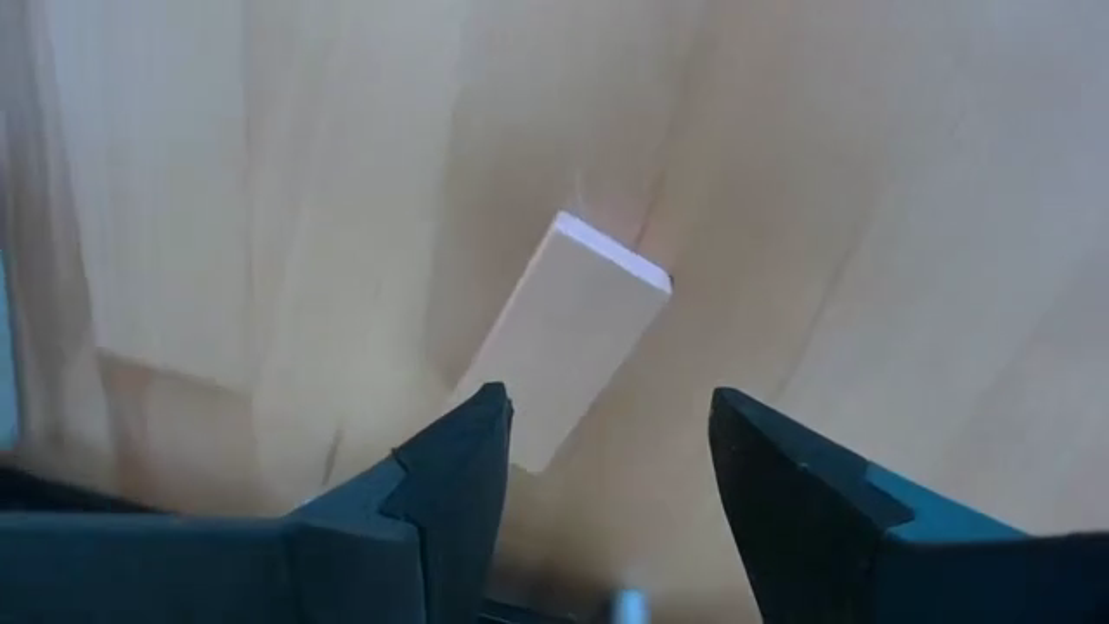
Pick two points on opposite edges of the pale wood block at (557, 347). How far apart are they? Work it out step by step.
Actual size ≈ 3.2 cm
Edge pixels: (501, 314), (611, 380)
Size in the image = √((611 − 501)² + (380 − 314)²) = 128 px
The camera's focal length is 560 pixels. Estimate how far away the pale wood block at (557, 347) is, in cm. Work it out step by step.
Depth = focal length × actual size / size in the image = 560 × 3.2 / 128 = 14.0 cm
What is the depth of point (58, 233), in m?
0.145
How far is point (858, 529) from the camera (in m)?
0.061
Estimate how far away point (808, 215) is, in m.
0.126
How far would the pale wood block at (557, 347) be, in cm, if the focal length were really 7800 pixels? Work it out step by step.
Depth = focal length × actual size / size in the image = 7800 × 3.2 / 128 = 195.0 cm
